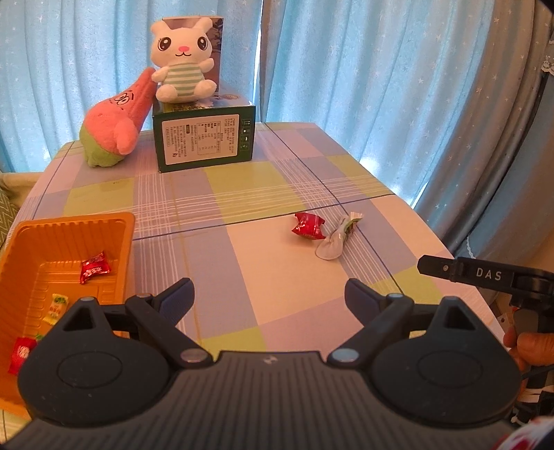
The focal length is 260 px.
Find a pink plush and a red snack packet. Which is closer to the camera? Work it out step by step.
Pink plush: at (114, 125), depth: about 44.1 cm
Red snack packet: at (308, 226), depth: about 38.8 cm
Compare the depths: 38.8 < 44.1
Closer to the camera: red snack packet
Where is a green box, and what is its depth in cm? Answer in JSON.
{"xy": [204, 138], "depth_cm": 48.5}
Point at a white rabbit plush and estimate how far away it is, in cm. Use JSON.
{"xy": [182, 62], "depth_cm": 39.9}
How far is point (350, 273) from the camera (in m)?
0.367
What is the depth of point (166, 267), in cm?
33.4
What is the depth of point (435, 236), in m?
0.451
